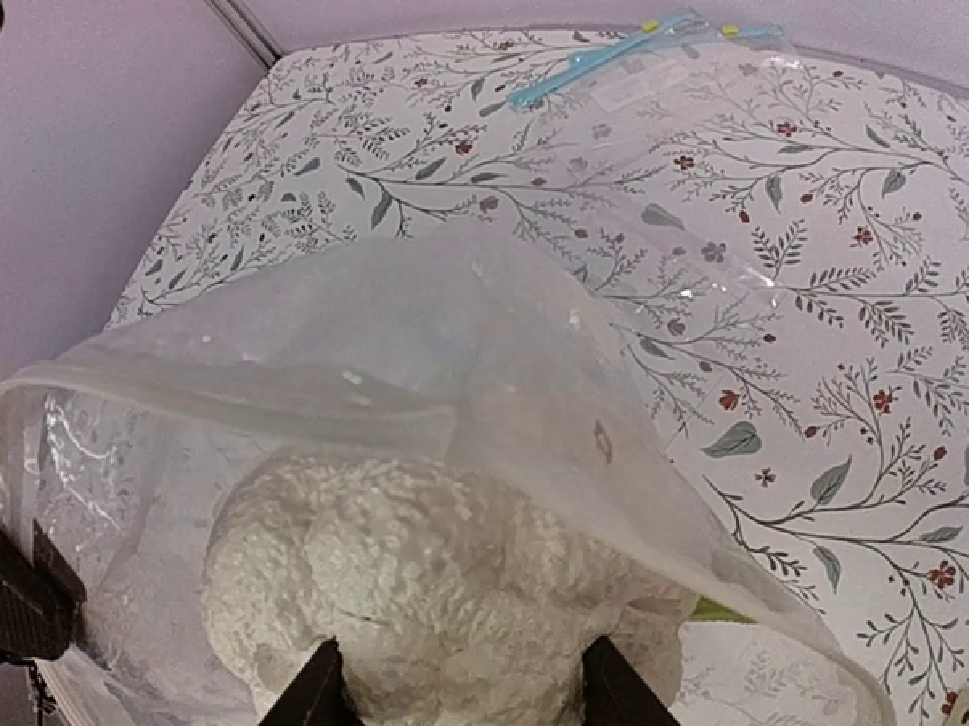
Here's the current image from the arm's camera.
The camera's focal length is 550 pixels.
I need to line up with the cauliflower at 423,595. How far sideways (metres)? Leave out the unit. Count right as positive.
-0.006
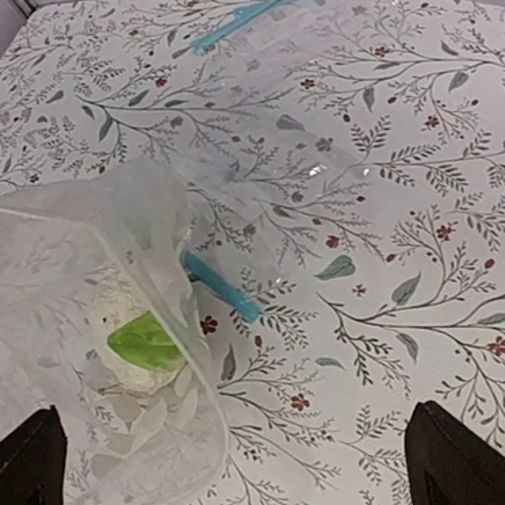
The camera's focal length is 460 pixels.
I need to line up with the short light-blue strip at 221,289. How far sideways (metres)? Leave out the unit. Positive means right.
-0.007
